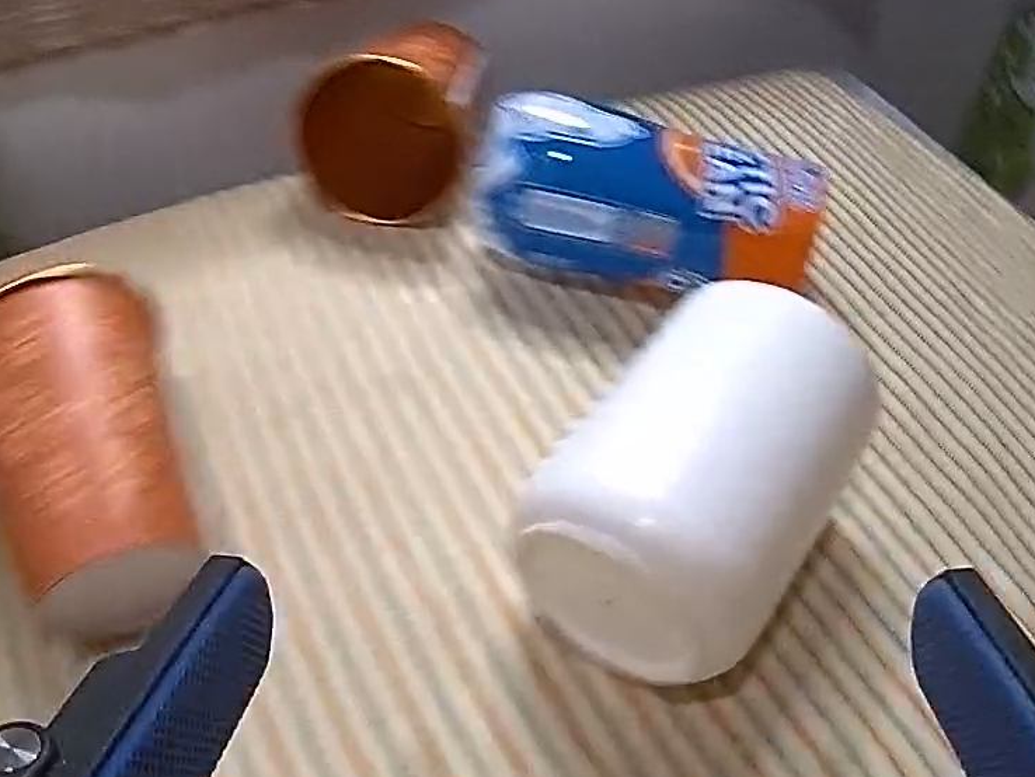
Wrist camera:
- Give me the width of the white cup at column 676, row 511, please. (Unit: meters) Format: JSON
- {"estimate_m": 0.064}
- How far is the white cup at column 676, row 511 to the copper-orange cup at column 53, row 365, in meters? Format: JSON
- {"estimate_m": 0.157}
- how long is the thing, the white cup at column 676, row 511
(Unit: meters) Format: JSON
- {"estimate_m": 0.110}
